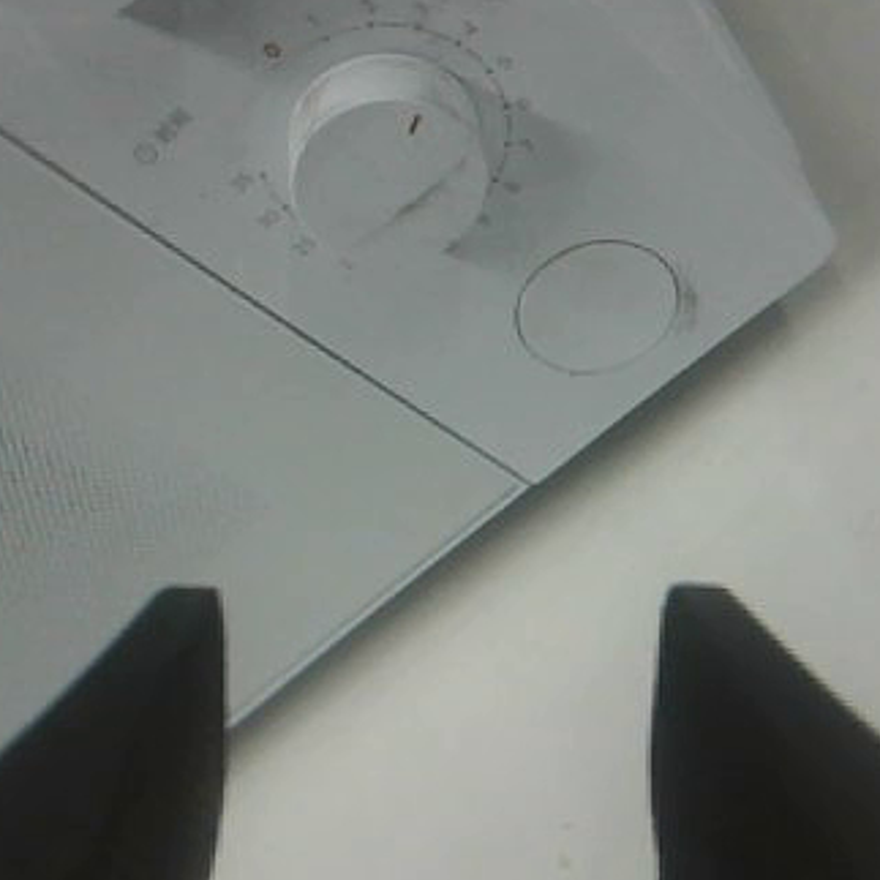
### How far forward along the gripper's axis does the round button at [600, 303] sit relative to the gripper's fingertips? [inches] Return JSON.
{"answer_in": 6.7}

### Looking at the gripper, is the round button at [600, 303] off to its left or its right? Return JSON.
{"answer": "right"}

